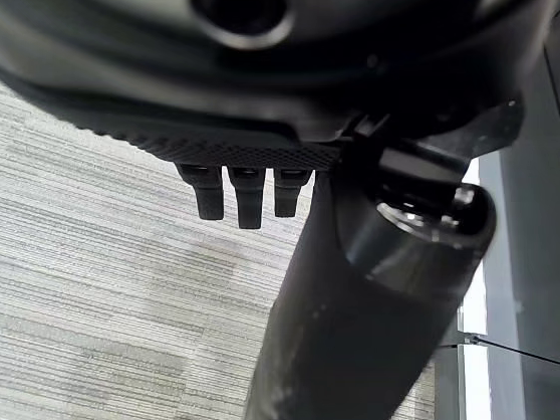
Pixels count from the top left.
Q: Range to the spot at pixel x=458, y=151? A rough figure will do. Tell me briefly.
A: 6 cm or so.
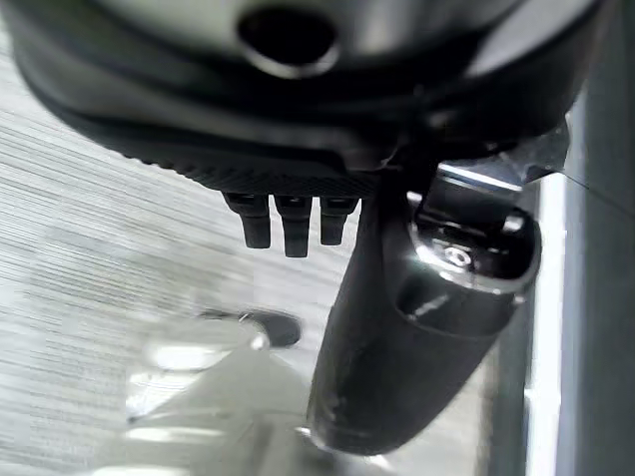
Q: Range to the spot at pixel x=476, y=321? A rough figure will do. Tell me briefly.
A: 6 cm or so.
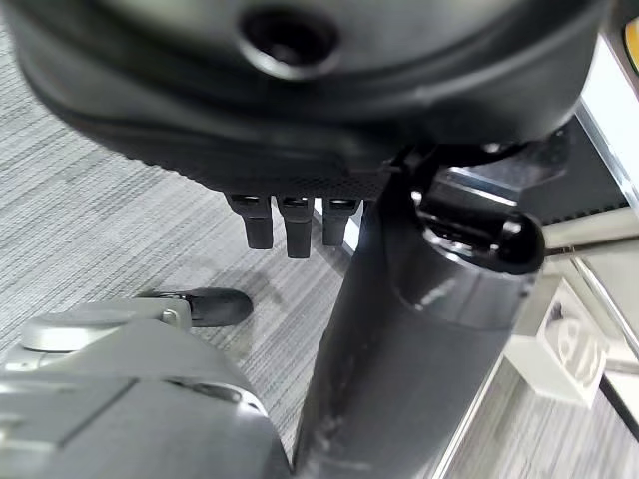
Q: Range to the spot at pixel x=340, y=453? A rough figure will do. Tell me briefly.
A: 9 cm or so.
